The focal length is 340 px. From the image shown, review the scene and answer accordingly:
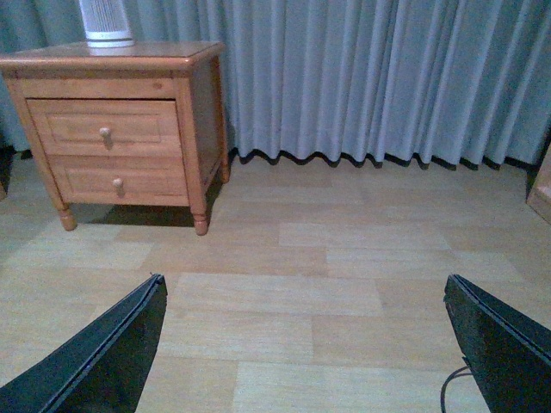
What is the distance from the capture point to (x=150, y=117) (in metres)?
0.830

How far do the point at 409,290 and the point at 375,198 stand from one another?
45.7cm

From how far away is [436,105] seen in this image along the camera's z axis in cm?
117.6

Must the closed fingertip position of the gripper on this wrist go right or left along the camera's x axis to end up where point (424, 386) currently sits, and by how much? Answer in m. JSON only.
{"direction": "right", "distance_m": 0.270}

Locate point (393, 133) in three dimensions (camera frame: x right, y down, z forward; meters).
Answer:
(0.442, -0.288, 1.279)

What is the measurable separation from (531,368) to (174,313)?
78.7 cm

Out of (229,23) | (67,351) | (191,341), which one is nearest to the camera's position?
(67,351)

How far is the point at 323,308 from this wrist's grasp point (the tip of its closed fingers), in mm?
741

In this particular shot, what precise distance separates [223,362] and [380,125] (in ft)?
3.219

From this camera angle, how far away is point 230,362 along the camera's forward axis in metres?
0.675

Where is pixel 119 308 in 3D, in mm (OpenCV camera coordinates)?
(-38, 24, 83)

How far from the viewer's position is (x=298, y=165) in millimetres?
1450

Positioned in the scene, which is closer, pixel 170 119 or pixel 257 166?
pixel 170 119

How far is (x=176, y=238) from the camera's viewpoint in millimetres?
1019

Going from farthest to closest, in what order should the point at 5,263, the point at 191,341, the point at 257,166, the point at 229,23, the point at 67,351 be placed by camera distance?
the point at 257,166
the point at 229,23
the point at 5,263
the point at 191,341
the point at 67,351

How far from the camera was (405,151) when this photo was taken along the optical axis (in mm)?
1292

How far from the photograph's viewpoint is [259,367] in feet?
2.181

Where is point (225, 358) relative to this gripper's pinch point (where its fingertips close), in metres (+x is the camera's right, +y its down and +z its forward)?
(-0.107, 0.273, 0.582)

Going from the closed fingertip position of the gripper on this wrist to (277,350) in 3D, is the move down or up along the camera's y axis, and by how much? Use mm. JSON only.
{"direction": "down", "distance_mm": 265}

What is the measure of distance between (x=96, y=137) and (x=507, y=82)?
125.9cm

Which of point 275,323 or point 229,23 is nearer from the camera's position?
point 275,323

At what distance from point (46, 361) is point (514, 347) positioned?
9.9 centimetres

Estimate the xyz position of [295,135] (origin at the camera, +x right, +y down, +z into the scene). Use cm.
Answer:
(7.8, -29.3, 134.1)

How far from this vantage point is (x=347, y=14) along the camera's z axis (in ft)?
3.548

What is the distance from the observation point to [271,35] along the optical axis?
1137 millimetres

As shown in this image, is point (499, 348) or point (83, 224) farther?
point (83, 224)

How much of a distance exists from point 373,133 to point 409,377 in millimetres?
900
